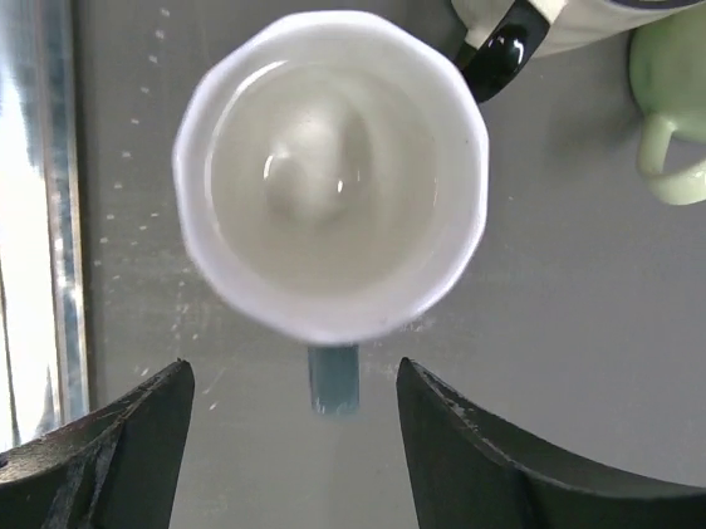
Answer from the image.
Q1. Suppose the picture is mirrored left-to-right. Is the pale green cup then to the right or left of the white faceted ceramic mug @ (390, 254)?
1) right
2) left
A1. 2)

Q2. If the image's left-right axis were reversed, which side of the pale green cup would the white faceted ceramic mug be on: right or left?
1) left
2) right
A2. 2)

